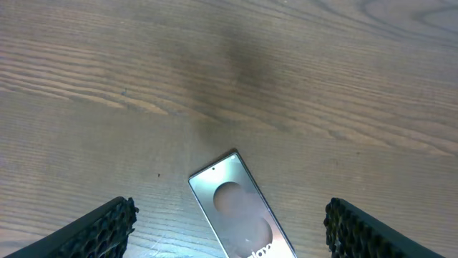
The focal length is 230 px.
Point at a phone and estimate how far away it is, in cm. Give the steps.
Pixel: (248, 232)
Endpoints: (214, 232), (266, 202)
Size in pixels = sqrt((266 - 214)^2 + (232 - 202)^2) = 60 px
Actual size ≈ 8.0 cm
Depth = focal length * actual size / size in pixels = 230 * 8.0 / 60 = 30.7 cm
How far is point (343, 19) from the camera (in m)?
0.399
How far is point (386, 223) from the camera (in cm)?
33.1
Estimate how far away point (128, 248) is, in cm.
29.2
